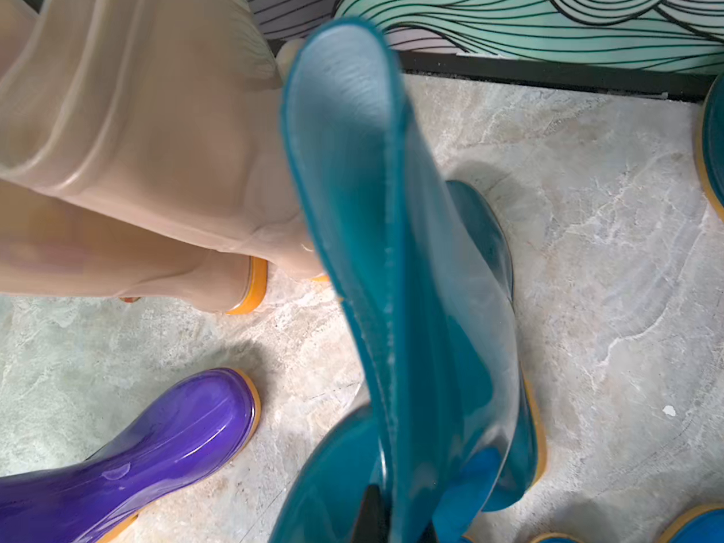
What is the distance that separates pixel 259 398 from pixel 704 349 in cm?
38.0

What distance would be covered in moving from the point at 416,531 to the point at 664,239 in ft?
1.168

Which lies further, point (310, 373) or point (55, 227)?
point (310, 373)

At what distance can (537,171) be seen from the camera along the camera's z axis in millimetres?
360

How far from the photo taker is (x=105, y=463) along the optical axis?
0.317m

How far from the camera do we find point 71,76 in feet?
0.474

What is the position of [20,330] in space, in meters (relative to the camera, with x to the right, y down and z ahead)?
(-0.408, 0.068, 0.490)

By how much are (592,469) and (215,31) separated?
1.215 feet

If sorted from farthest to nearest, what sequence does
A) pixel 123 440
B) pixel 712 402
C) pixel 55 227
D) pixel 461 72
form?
1. pixel 461 72
2. pixel 123 440
3. pixel 712 402
4. pixel 55 227

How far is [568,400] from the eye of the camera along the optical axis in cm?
30.7

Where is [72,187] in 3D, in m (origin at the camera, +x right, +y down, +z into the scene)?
(-0.104, -0.028, 0.148)

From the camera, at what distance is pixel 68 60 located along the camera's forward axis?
146 millimetres

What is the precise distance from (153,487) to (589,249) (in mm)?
419

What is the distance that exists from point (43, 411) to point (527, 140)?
0.587 metres

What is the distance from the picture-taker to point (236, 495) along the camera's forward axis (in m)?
0.365

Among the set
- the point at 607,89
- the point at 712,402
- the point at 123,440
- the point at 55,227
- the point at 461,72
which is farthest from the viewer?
the point at 461,72

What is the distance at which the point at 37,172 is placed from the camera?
139 mm

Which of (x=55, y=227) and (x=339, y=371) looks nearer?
(x=55, y=227)

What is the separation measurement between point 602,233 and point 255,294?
0.329 meters

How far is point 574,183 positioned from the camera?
34.9 cm

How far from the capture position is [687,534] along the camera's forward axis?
24.4 centimetres

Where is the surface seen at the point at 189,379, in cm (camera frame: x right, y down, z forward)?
(-15.8, 9.4, 36.6)

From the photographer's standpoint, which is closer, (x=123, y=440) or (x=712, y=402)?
(x=712, y=402)
